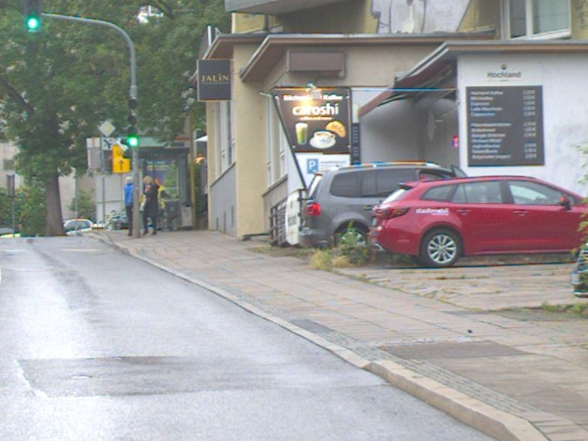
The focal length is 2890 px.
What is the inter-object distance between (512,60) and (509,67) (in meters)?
0.16

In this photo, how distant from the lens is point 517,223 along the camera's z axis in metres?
45.8

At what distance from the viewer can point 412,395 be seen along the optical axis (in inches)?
794

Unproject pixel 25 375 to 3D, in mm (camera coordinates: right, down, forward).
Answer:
(-2072, 1192, 22363)

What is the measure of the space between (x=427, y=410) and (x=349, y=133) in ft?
118

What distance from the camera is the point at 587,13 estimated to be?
6119 cm

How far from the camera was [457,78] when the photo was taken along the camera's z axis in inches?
2367

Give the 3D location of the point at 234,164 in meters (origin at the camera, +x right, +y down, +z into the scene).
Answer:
(-1.61, -1.54, 79.28)

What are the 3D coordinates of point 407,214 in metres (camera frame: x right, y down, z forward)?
(1.80, -0.09, 46.17)

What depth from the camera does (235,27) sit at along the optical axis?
72.8 meters

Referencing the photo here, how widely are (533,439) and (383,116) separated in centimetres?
4611

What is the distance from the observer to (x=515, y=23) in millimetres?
62592

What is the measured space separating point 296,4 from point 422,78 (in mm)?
12838

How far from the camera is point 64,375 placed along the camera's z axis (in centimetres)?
2237

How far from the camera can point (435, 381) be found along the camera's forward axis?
20.7 metres

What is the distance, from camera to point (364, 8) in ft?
222
